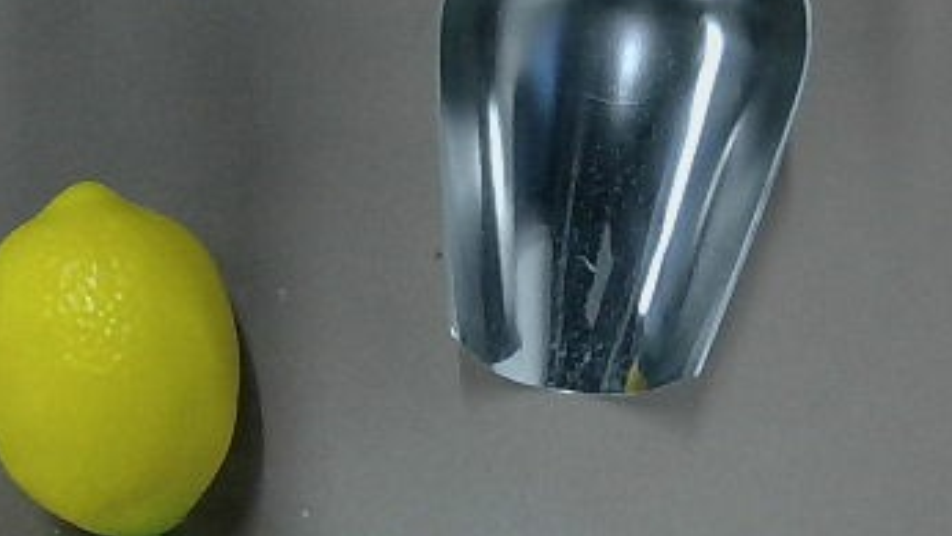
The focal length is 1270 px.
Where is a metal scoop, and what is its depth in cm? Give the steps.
Position in the image: (625, 26)
Opposite edges: (444, 4), (807, 4)
Apparent size = 807 - 444 = 363 px
Real size ~ 9.5 cm
Depth = focal length * real size / apparent size = 1270 * 9.5 / 363 = 33.2 cm
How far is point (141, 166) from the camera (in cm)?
36.9
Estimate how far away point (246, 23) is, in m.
0.369
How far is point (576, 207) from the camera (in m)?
0.349
